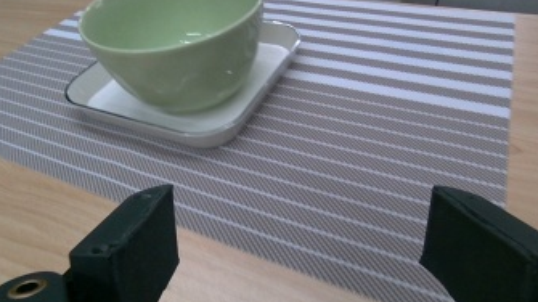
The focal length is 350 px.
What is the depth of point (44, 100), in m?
0.289
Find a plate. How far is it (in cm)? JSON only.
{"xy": [84, 92], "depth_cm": 27.0}
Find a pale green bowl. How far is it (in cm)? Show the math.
Location: (187, 68)
Edges: (92, 52), (256, 52)
Span in the image = 256 - 92 = 164 px
Real span: about 9.9 cm
Depth = focal length * real span / span in the image = 350 * 9.9 / 164 = 21.1 cm
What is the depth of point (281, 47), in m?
0.301
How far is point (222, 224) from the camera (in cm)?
19.2
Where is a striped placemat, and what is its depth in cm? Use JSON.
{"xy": [378, 124], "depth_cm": 23.2}
